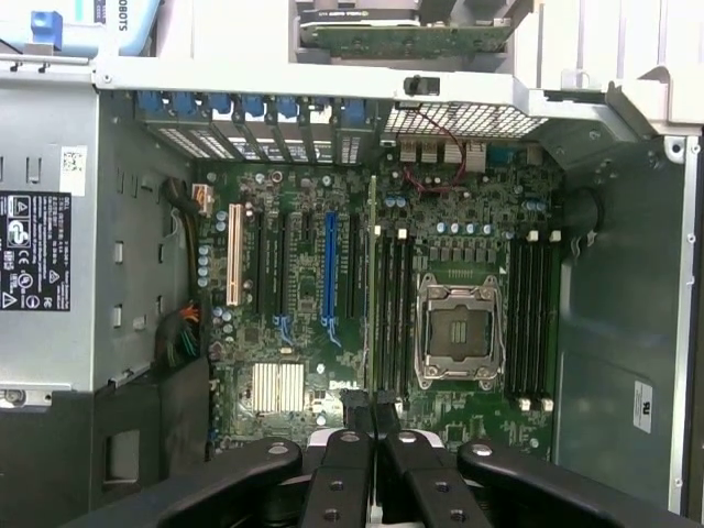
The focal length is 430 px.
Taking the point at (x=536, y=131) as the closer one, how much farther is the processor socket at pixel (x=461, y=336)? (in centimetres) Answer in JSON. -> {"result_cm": 5.9}
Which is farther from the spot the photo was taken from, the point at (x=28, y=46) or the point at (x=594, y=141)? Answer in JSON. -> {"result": "point at (x=594, y=141)"}
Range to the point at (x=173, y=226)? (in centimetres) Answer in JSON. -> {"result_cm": 34.0}
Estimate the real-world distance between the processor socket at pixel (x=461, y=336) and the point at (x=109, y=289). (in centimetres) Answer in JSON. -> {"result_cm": 27.6}
